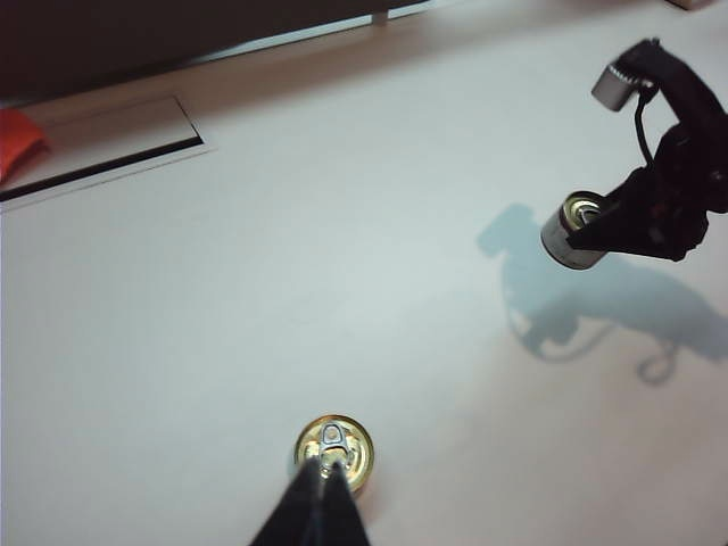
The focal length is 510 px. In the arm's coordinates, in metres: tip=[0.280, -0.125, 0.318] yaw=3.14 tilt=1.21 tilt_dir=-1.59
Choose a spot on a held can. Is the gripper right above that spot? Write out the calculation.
Held can: pixel (571, 230)
Going straight down, the gripper lands: below the image
Gap right in the image: about 0.167 m
Gap up in the image: about 0.253 m
Image right, in the arm's axes = (cos(yaw), sin(yaw)) = (cos(3.14), sin(3.14)) = (-1.000, 0.002)
Image up, in the arm's axes = (-sin(yaw), cos(yaw)) = (-0.002, -1.000)
Move = gap right * image right + gap up * image up = 0.167 * (-1.000, 0.002) + 0.253 * (-0.002, -1.000) = (-0.168, -0.253) m
New position = tip + move = (0.280, -0.125) + (-0.168, -0.253) = (0.112, -0.378) m
Length of the move = sqrt((-0.168)^2 + (-0.253)^2) = 0.304 m
Lined up (within 0.02 m)? 0.304 >= 0.02, so no
